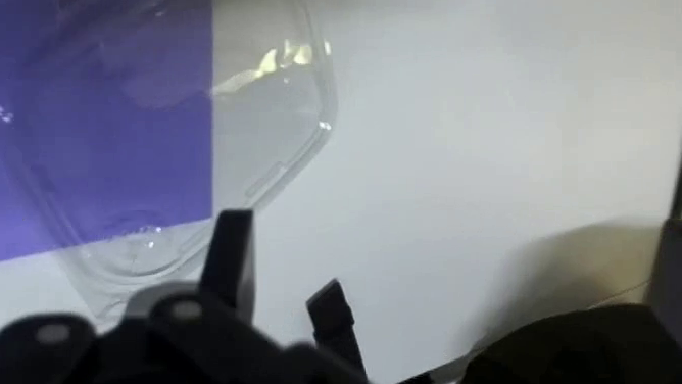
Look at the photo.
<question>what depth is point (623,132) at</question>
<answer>67.4cm</answer>
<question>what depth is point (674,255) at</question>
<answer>15.5cm</answer>
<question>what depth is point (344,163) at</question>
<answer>45.2cm</answer>
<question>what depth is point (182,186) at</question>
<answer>37.7cm</answer>
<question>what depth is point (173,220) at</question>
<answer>37.8cm</answer>
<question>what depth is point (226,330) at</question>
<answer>11.1cm</answer>
